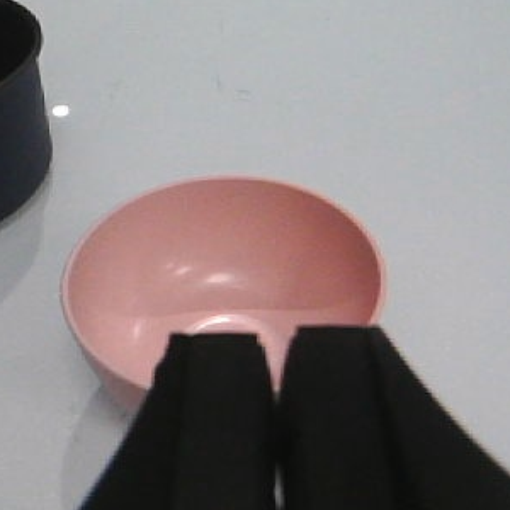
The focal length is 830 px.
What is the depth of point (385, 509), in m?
0.081
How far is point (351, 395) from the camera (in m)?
0.098
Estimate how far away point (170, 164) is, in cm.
51.7
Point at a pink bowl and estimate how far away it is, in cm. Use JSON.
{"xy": [252, 255], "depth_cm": 40.8}
